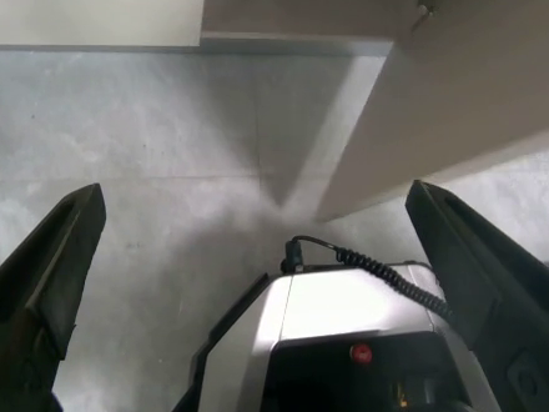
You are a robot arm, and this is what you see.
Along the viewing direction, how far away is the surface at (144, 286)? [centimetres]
I'd estimate 71.8 centimetres.
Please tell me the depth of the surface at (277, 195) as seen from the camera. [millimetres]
I'd estimate 820 millimetres.
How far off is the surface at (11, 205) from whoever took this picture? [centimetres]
67.6 centimetres or so.
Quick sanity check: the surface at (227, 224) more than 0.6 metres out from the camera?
yes
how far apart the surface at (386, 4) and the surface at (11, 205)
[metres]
Roughly 0.770 metres.
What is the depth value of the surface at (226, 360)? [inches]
That's 20.9 inches.
